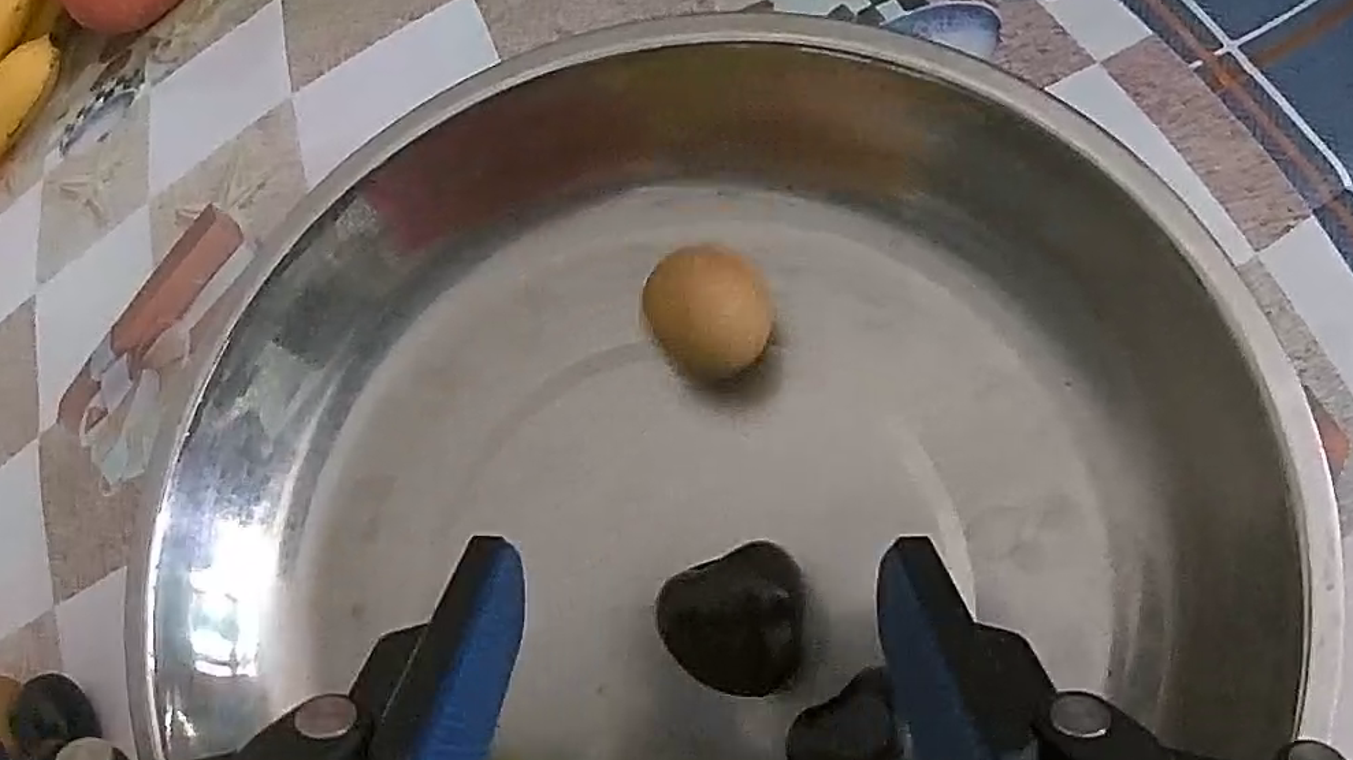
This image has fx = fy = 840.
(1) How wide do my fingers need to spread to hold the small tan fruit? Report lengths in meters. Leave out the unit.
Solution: 0.029
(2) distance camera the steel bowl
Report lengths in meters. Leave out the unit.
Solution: 0.109
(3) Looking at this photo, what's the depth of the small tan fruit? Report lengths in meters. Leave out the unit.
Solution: 0.161
